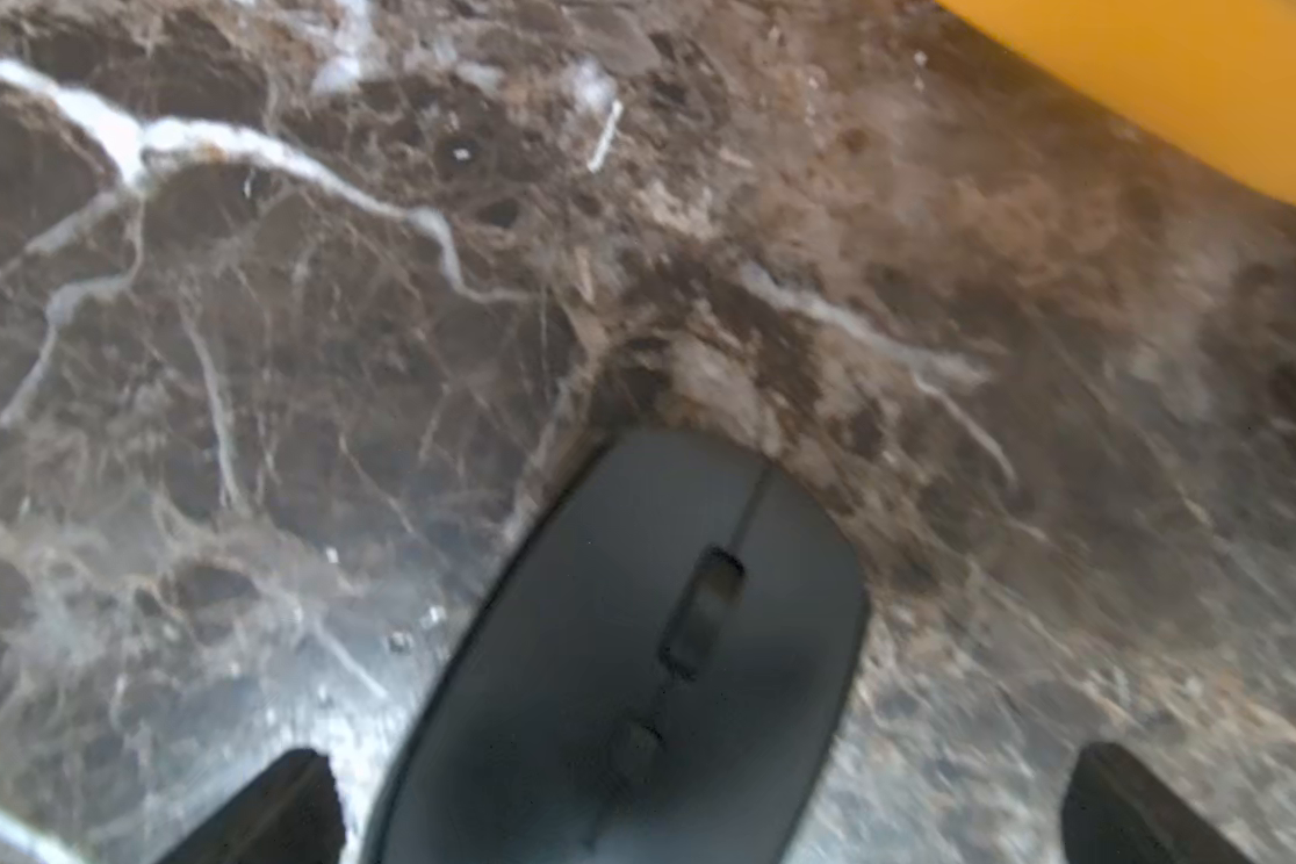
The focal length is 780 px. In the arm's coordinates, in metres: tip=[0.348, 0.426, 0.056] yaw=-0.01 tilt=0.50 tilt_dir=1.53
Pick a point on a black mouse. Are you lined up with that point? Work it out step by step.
Black mouse: at (595, 796)
Spot straight below the gripper: (703, 686)
Error right in the image ≈ -0.018 m
Error up in the image ≈ -0.016 m
Image right, in the arm's axes = (cos(yaw), sin(yaw)) = (cos(-0.01), sin(-0.01)) = (1.000, -0.010)
Image up, in the arm's axes = (-sin(yaw), cos(yaw)) = (0.010, 1.000)
Move = error right * image right + error up * image up = -0.018 * (1.000, -0.010) + (-0.016) * (0.010, 1.000) = (-0.018, -0.016) m
Target = tip + move = (0.348, 0.426) + (-0.018, -0.016) = (0.330, 0.410) m
Length of the move = sqrt((-0.018)^2 + (-0.016)^2) = 0.024 m
Lined up (within 0.02 m)? 0.024 >= 0.02, so no
